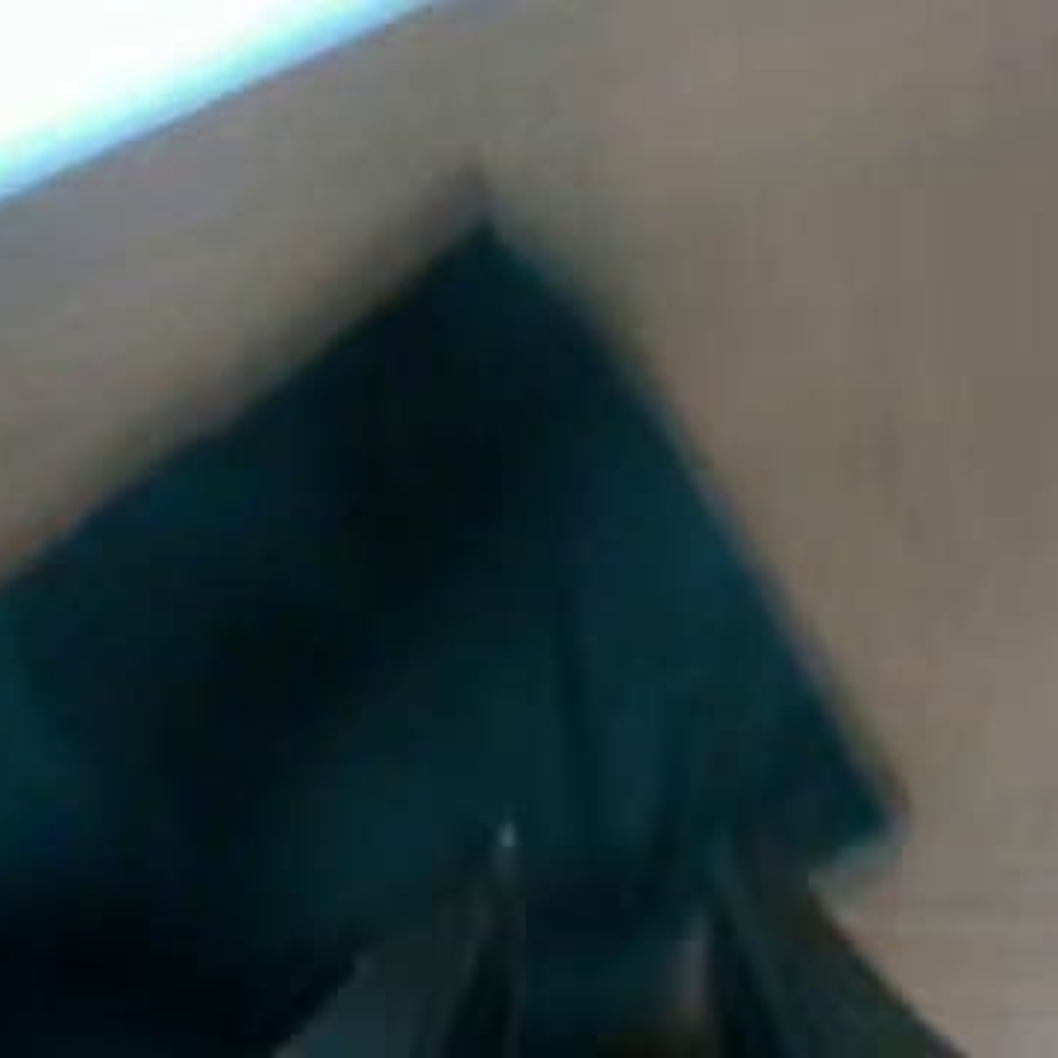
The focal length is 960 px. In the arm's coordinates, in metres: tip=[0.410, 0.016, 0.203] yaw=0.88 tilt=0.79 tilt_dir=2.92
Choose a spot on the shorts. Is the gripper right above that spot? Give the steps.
Shorts: at (330, 648)
Where the gripper would land: (908, 811)
Gap right in the picture ≈ -0.218 m
Gap up in the picture ≈ 0.058 m
Picture right, in the arm's axes = (cos(yaw), sin(yaw)) = (cos(0.88), sin(0.88)) = (0.637, 0.771)
Picture up, in the arm's axes = (-sin(yaw), cos(yaw)) = (-0.771, 0.637)
Move = gap right × picture right + gap up × picture up = -0.218 × (0.637, 0.771) + 0.058 × (-0.771, 0.637) = (-0.184, -0.131) m
Goal = tip + move = (0.410, 0.016) + (-0.184, -0.131) = (0.226, -0.115) m
Distance to move = √((-0.184)² + (-0.131)²) = 0.226 m
Lined up (within 0.02 m)? 0.226 ≥ 0.02, so no
